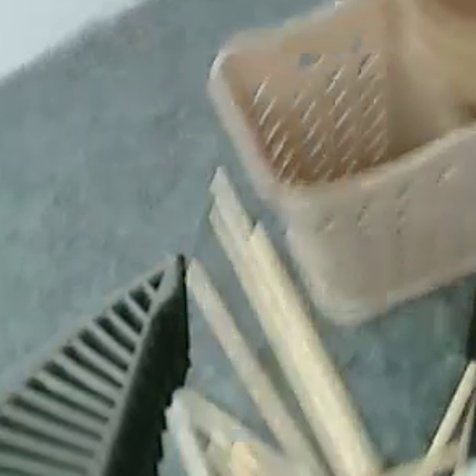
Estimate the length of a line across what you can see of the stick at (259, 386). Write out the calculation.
Real size: about 11.2 cm
Edge pixels: (189, 270), (311, 471)
Size in pixels = sqrt((311 - 189)^2 + (471 - 270)^2) = 235 px
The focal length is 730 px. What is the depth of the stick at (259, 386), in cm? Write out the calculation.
Distance = focal length * real size / size in pixels = 730 * 11.2 / 235 = 34.8 cm
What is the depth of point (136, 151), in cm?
41.9
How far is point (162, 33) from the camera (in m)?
0.452
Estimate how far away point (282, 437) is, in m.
0.335
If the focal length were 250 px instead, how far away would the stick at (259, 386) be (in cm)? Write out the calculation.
Distance = focal length * real size / size in pixels = 250 * 11.2 / 235 = 11.9 cm
